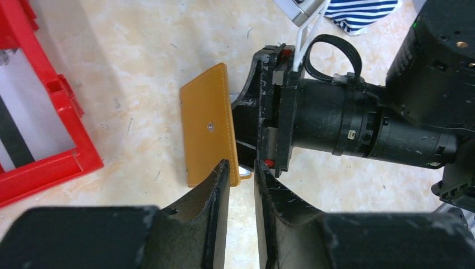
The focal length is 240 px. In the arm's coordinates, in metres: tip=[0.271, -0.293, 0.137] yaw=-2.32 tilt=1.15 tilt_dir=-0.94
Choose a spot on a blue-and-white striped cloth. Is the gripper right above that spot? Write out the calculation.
Blue-and-white striped cloth: at (353, 14)
Spot straight below the gripper: (197, 178)
Offset right in the image ≈ 0.223 m
Offset up in the image ≈ 0.252 m
Image right, in the arm's axes = (cos(yaw), sin(yaw)) = (cos(-2.32), sin(-2.32)) = (-0.681, -0.732)
Image up, in the arm's axes = (-sin(yaw), cos(yaw)) = (0.732, -0.681)
Move = offset right · image right + offset up · image up = 0.223 · (-0.681, -0.732) + 0.252 · (0.732, -0.681) = (0.033, -0.335) m
New position = tip + move = (0.271, -0.293) + (0.033, -0.335) = (0.304, -0.628) m
Length of the move = √(0.033² + (-0.335)²) = 0.337 m
Lined up (within 0.02 m)? 0.337 ≥ 0.02, so no
